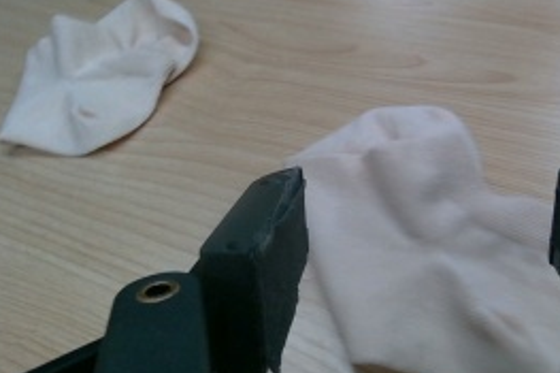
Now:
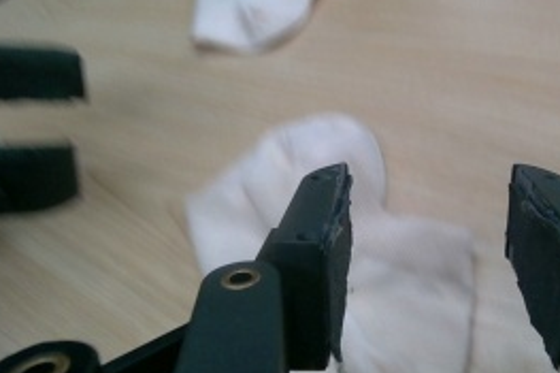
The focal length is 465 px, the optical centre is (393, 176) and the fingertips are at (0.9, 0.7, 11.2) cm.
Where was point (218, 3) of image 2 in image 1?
[43, 90]
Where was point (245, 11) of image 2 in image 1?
[74, 104]
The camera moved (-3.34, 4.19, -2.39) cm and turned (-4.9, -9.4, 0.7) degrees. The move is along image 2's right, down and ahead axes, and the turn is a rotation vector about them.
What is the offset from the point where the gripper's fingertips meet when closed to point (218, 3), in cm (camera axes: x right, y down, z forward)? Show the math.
Match in image 1: (43, 90)
Lens distortion: small
Without the rotation = (43, 90) rotated by (4.9, 9.4, -0.7) degrees = (144, 62)
Parallax in x = 144 − 218 = -74 px
Pixels from centre = 144 − 393 = -249 px
Depth = (focal length × move right − pixels from centre × move ahead) / parallax = (465 × (-3.34) − (-249) × (-2.39)) / (-74) = (-1553.1 − 595.11) / (-74) = -2148.21 / (-74) = 29.0 cm
Right of the camera = (x − centre x) × depth / focal length = (218 − 393) × 29.0 / 465 = -10.9 cm
Down from the camera = (y − centre y) × depth / focal length = (3 − 176) × 29.0 / 465 = -10.8 cm
From the fingertips = (right, down, depth) − fingertips = (-10.9, -10.8, 29.0) − (0.9, 0.7, 11.2) = (-11.8, -11.5, 17.8) cm
Between the fingers? no
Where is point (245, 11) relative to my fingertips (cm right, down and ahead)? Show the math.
Match in image 1: (74, 104)
Lens distortion: small
Without the rotation = (74, 104) rotated by (4.9, 9.4, -0.7) degrees = (171, 74)
Parallax in x = 171 − 245 = -74 px
Pixels from centre = 171 − 393 = -222 px
Depth = (focal length × move right − pixels from centre × move ahead) / parallax = (465 × (-3.34) − (-222) × (-2.39)) / (-74) = (-1553.1 − 530.58) / (-74) = -2083.68 / (-74) = 28.2 cm
Right of the camera = (x − centre x) × depth / focal length = (245 − 393) × 28.2 / 465 = -9.0 cm
Down from the camera = (y − centre y) × depth / focal length = (11 − 176) × 28.2 / 465 = -10.0 cm
From the fingertips = (right, down, depth) − fingertips = (-9.0, -10.0, 28.2) − (0.9, 0.7, 11.2) = (-9.9, -10.7, 17.0) cm
Between the fingers? no
